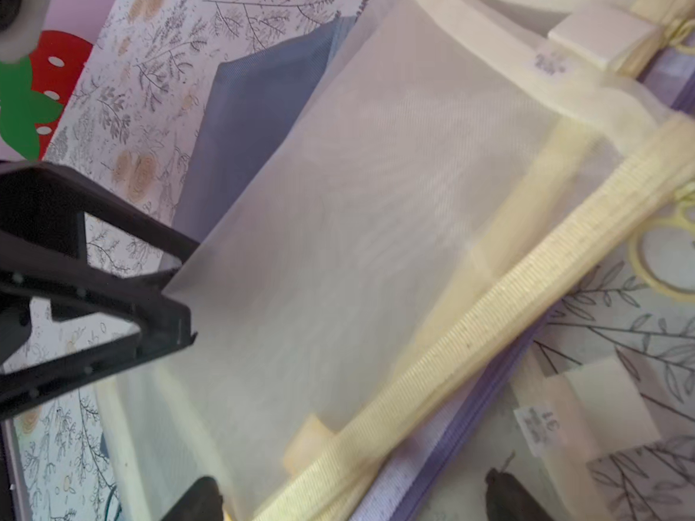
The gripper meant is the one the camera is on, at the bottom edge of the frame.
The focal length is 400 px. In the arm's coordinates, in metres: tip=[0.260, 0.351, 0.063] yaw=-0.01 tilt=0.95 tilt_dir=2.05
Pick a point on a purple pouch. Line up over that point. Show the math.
Purple pouch: at (399, 512)
Going straight down, the gripper lands at: (411, 487)
Error right in the picture ≈ -0.005 m
Error up in the picture ≈ -0.007 m
Picture right, in the arm's axes = (cos(yaw), sin(yaw)) = (cos(-0.01), sin(-0.01)) = (1.000, -0.010)
Picture up, in the arm's axes = (-sin(yaw), cos(yaw)) = (0.010, 1.000)
Move = error right · picture right + error up · picture up = -0.005 · (1.000, -0.010) + (-0.007) · (0.010, 1.000) = (-0.005, -0.007) m
Target = tip + move = (0.260, 0.351) + (-0.005, -0.007) = (0.255, 0.344) m
Distance to move = √((-0.005)² + (-0.007)²) = 0.009 m
Lined up to begin with (within 0.02 m)? 0.009 < 0.02, so yes
